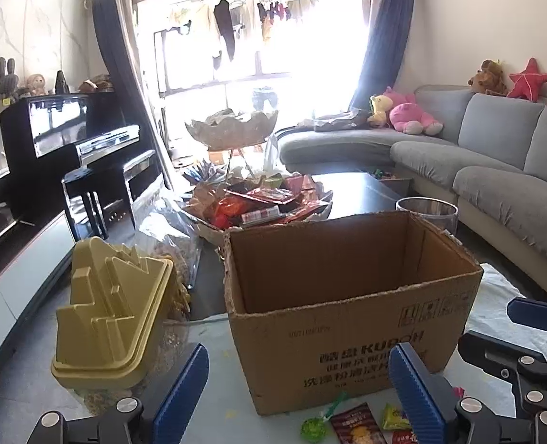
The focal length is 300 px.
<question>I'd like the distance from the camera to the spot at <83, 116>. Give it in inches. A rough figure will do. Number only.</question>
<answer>72</answer>
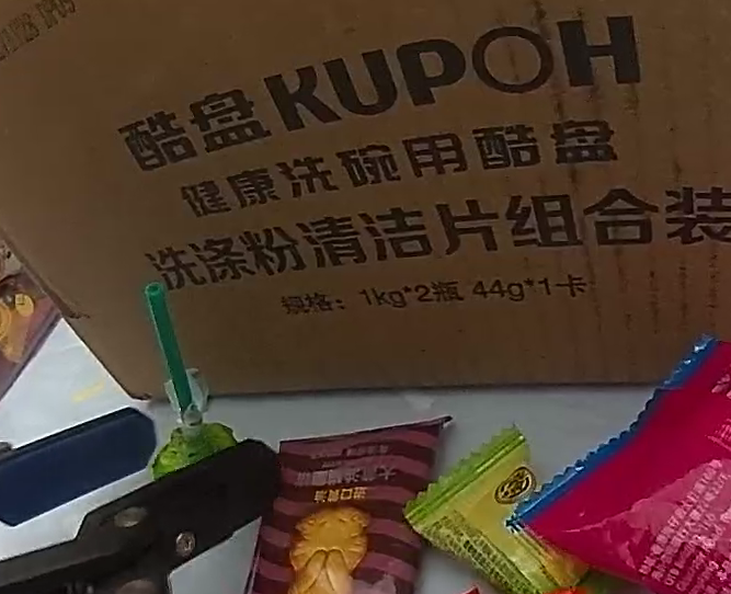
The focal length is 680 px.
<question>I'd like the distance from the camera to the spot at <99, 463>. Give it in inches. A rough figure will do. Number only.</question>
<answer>7</answer>
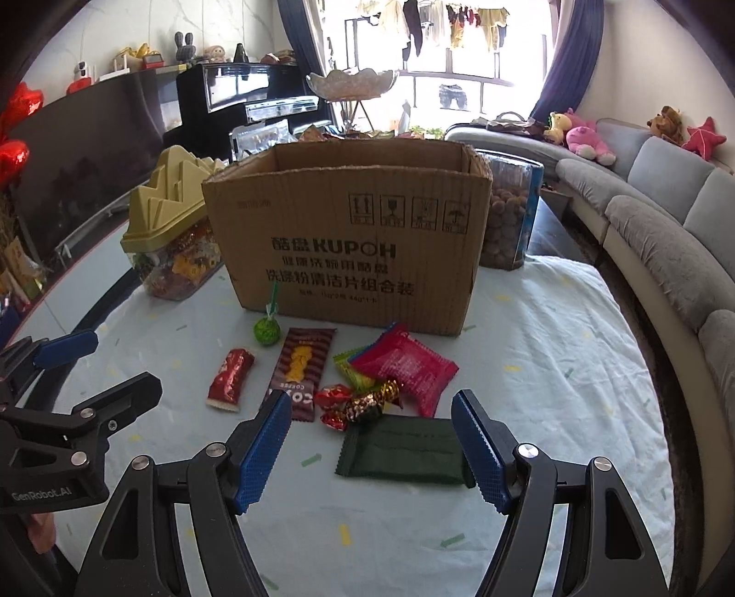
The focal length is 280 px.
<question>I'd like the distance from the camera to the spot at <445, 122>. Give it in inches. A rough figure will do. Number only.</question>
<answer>126</answer>
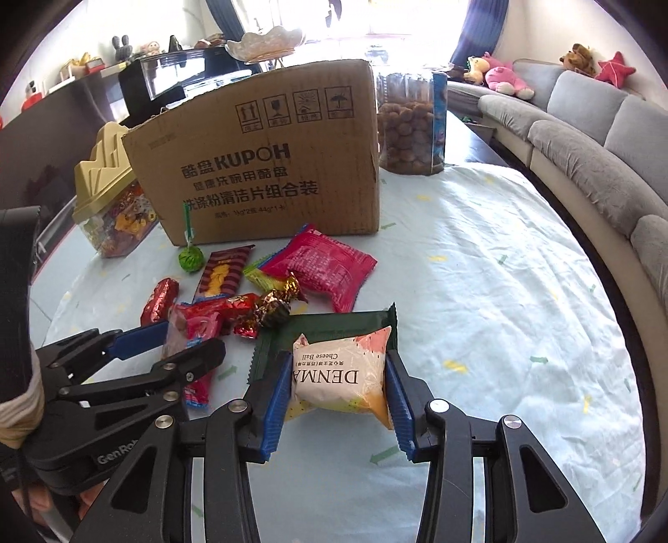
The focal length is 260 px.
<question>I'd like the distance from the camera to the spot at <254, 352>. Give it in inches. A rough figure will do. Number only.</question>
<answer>6</answer>
